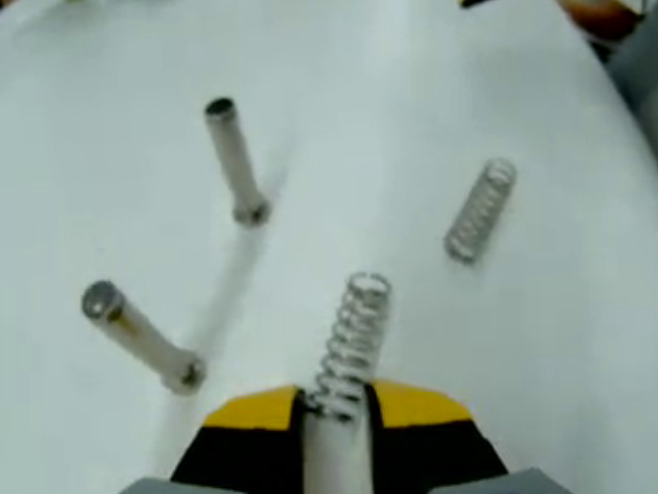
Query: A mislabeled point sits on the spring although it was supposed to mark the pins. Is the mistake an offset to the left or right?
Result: right
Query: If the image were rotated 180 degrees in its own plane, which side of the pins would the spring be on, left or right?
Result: left
